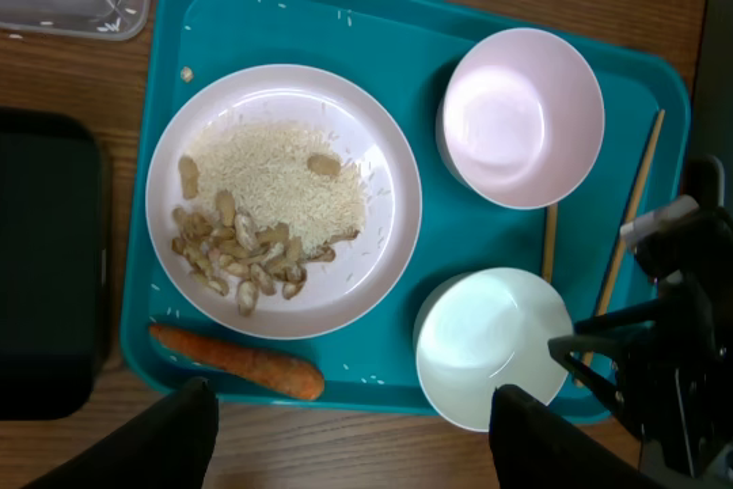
What distance separates the orange carrot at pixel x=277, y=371 from the camera? Roughly is fine.
303 millimetres
how much do i slide the jaws over and up or down so they're lined up on the teal tray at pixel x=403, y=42
Roughly is fine.
right: 35 millimetres; up: 64 millimetres
aim check on the round plate at pixel x=274, y=93, tolerance 50 millimetres
no
